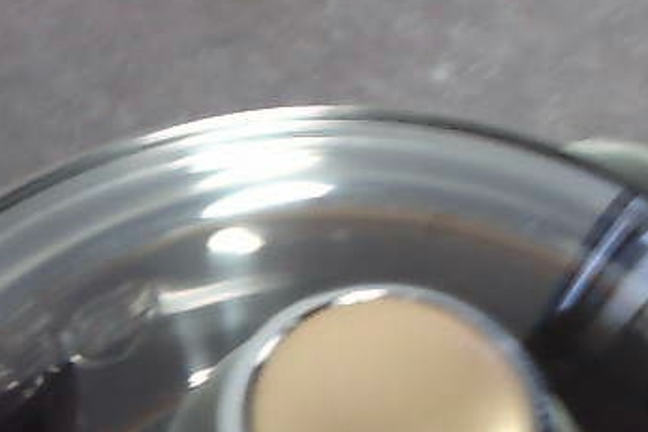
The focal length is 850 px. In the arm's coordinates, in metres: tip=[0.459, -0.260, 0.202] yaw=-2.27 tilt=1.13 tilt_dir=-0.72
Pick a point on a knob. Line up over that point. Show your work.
Knob: at (387, 425)
Going straight down, the gripper lands at: (366, 387)
Error right in the image ≈ 0.002 m
Error up in the image ≈ -0.012 m
Image right, in the arm's axes = (cos(yaw), sin(yaw)) = (cos(-2.27), sin(-2.27)) = (-0.644, -0.765)
Image up, in the arm's axes = (-sin(yaw), cos(yaw)) = (0.765, -0.644)
Move = error right · image right + error up · image up = 0.002 · (-0.644, -0.765) + (-0.012) · (0.765, -0.644) = (-0.010, 0.006) m
Goal = tip + move = (0.459, -0.260) + (-0.010, 0.006) = (0.449, -0.254) m
Distance to move = √((-0.010)² + 0.006²) = 0.012 m
Lined up before the move (within 0.02 m)? 0.012 < 0.02, so yes
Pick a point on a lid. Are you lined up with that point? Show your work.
Lid: at (222, 205)
Going straight down, the gripper lands at: (366, 387)
Error right in the image ≈ -0.037 m
Error up in the image ≈ 0.084 m
Image right, in the arm's axes = (cos(yaw), sin(yaw)) = (cos(-2.27), sin(-2.27)) = (-0.644, -0.765)
Image up, in the arm's axes = (-sin(yaw), cos(yaw)) = (0.765, -0.644)
Move = error right · image right + error up · image up = -0.037 · (-0.644, -0.765) + 0.084 · (0.765, -0.644) = (0.088, -0.026) m
Goal = tip + move = (0.459, -0.260) + (0.088, -0.026) = (0.547, -0.286) m
Distance to move = √(0.088² + (-0.026)²) = 0.092 m
Lined up (within 0.02 m)? 0.092 ≥ 0.02, so no
